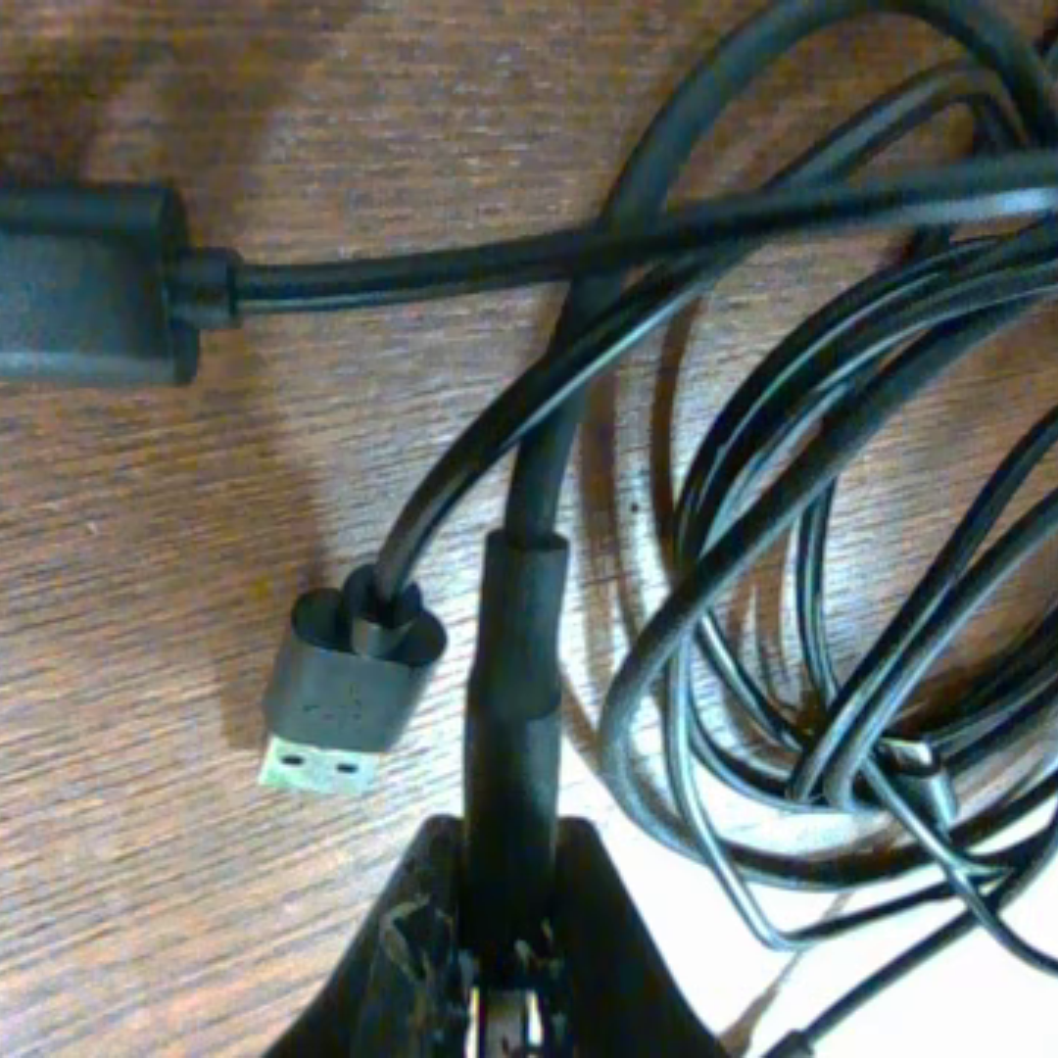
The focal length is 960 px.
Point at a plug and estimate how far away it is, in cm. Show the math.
Location: (360, 650)
Edges: (278, 663), (412, 708)
Size in the image = sqrt((412 - 278)^2 + (708 - 663)^2) = 141 px
True size: about 1.5 cm
Depth = focal length * true size / size in the image = 960 * 1.5 / 141 = 10.2 cm
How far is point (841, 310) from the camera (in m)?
0.111
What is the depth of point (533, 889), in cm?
8.2
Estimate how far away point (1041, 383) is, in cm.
13.9
